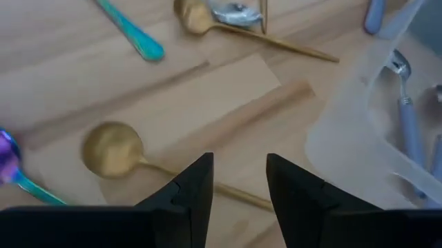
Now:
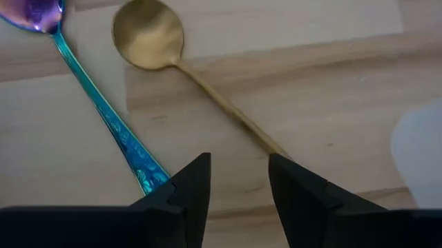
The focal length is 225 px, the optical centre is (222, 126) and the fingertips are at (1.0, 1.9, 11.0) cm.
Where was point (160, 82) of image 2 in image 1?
[132, 182]
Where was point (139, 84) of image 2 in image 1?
[116, 190]
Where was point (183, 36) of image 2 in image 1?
[140, 140]
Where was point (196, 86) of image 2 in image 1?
[163, 173]
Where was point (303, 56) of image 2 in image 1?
[230, 121]
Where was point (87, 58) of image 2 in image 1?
[56, 188]
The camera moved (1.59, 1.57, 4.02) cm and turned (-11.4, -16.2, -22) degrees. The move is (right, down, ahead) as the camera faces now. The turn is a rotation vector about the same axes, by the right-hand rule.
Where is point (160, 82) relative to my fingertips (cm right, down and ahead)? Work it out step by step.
Same point in image 1: (132, 182)
Lens distortion: small
Corrected for the turn = (132, 182) rotated by (11.4, 16.2, 22) degrees = (195, 112)
Shift in x = 195 - 160 = 35 px
Pixels from centre = 195 - 222 = -27 px
Depth = (focal length × move right - pixels from centre × move ahead) / shift = (225 × 1.59 - (-27) × 4.02) / 35 = (357.75 - (-108.54)) / 35 = 466.29 / 35 = 13.3 cm
Right of the camera = (x - centre x) × depth / focal length = (160 - 222) × 13.3 / 225 = -3.7 cm
Down from the camera = (y - centre y) × depth / focal length = (82 - 126) × 13.3 / 225 = -2.6 cm
From the fingertips = (right, down, depth) - fingertips = (-3.7, -2.6, 13.3) - (1.0, 1.9, 11.0) = (-4.7, -4.5, 2.3) cm
If I closed now, would that point be between the fingertips? no
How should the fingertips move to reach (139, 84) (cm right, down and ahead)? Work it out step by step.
Same point in image 1: (116, 190)
Lens distortion: small
Corrected for the turn = (116, 190) rotated by (11.4, 16.2, 22) degrees = (180, 113)
Shift in x = 180 - 139 = 41 px
Pixels from centre = 180 - 222 = -42 px
Depth = (focal length × move right - pixels from centre × move ahead) / shift = (225 × 1.59 - (-42) × 4.02) / 41 = (357.75 - (-168.84)) / 41 = 526.59 / 41 = 12.8 cm
Right of the camera = (x - centre x) × depth / focal length = (139 - 222) × 12.8 / 225 = -4.7 cm
Down from the camera = (y - centre y) × depth / focal length = (84 - 126) × 12.8 / 225 = -2.4 cm
From the fingertips = (right, down, depth) - fingertips = (-4.7, -2.4, 12.8) - (1.0, 1.9, 11.0) = (-5.7, -4.3, 1.8) cm
If I closed now, would that point be between the fingertips? no
